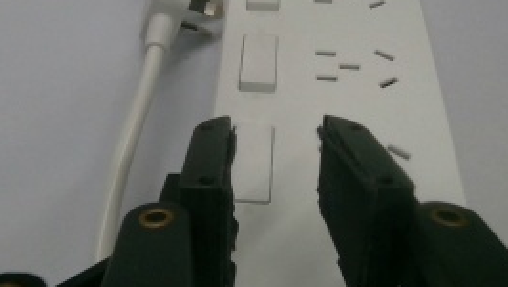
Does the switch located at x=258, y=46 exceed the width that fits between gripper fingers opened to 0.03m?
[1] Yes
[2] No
[2]
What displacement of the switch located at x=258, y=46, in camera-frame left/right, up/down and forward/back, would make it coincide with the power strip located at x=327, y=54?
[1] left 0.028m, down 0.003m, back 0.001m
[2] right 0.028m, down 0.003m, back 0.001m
[2]
